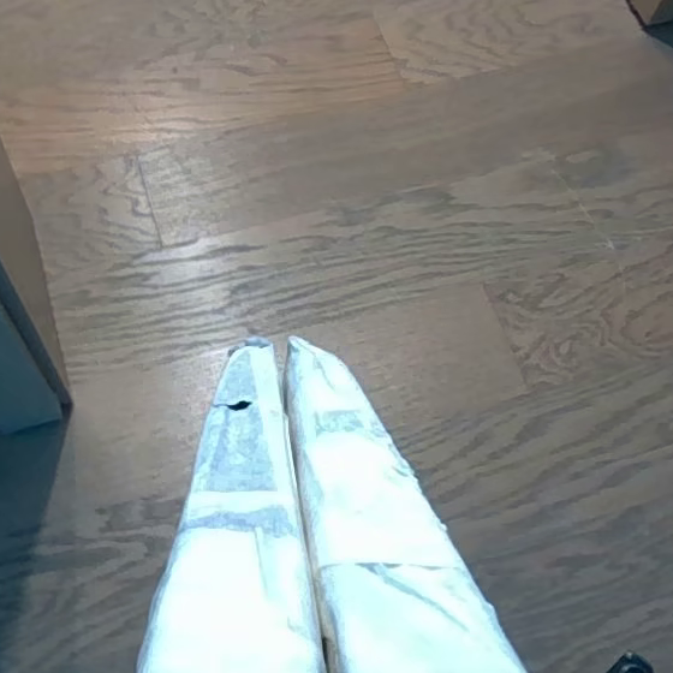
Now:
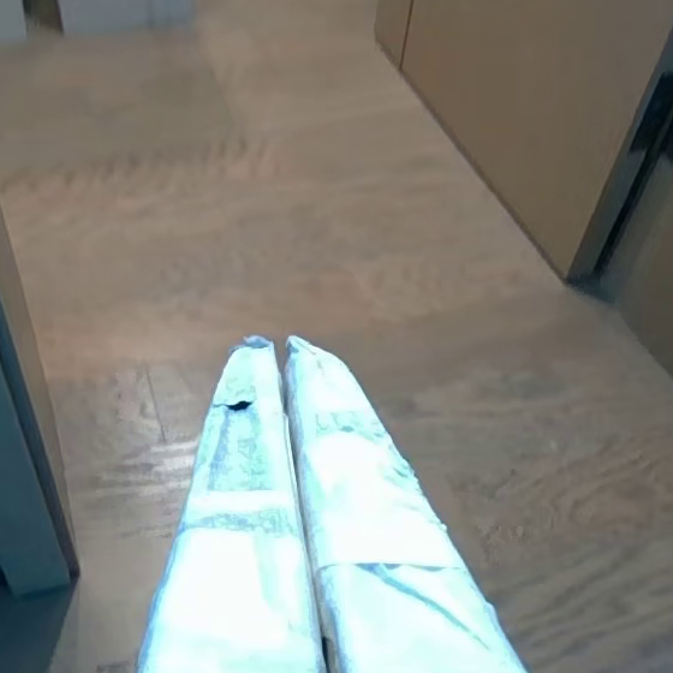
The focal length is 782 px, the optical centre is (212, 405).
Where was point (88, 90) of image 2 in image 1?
out of view
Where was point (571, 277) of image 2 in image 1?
[654, 21]
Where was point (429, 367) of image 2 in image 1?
[472, 146]
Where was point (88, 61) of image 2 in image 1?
out of view
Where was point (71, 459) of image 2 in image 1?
[55, 270]
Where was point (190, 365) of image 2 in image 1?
[188, 150]
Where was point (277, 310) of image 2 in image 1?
[291, 75]
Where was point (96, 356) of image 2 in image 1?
[76, 140]
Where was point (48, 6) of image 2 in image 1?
out of view
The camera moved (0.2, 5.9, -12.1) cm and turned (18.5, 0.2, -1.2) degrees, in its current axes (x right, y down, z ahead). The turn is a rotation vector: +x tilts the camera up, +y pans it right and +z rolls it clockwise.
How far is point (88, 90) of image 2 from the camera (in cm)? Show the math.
In image 1: out of view, so can't triangulate
Depth by eye ≈ 155.7 cm
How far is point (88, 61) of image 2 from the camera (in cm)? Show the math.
In image 1: out of view, so can't triangulate
Depth by eye ≈ 163.3 cm
